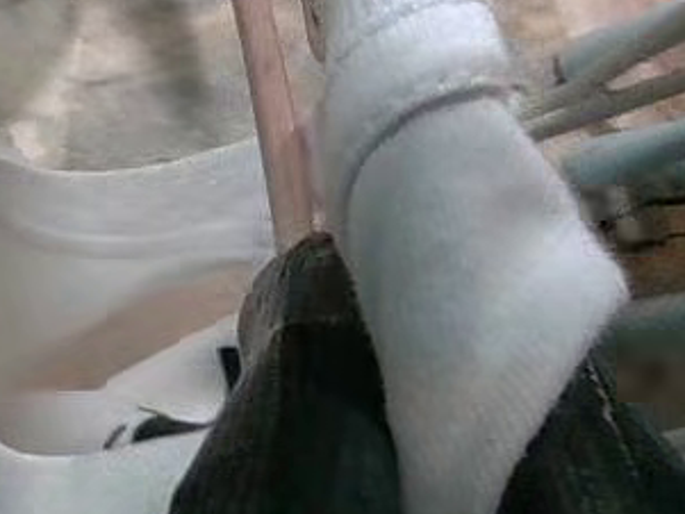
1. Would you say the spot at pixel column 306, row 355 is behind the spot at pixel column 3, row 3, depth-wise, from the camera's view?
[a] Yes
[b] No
[b]
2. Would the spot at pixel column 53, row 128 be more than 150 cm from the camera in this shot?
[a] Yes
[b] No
[b]
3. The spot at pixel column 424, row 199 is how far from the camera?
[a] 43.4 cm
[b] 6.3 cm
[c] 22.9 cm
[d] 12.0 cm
[b]
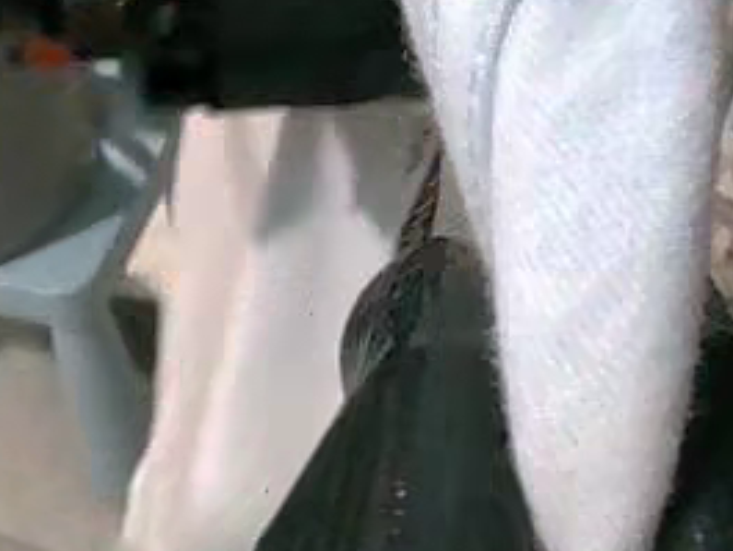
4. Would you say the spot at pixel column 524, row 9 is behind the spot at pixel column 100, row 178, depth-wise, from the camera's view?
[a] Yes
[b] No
[b]
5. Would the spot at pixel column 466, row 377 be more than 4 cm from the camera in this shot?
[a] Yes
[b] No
[a]
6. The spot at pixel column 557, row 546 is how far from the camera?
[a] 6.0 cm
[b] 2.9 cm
[a]
